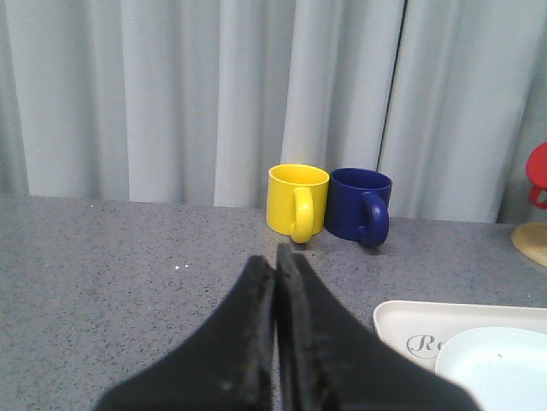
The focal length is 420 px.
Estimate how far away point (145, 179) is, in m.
0.67
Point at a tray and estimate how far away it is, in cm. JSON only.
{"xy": [416, 329], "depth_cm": 42.7}
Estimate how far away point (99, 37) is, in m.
0.62
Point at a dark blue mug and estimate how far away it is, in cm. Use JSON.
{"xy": [360, 192], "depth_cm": 56.9}
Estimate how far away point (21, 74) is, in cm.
60.8
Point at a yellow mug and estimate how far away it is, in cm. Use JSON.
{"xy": [297, 186], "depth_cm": 57.1}
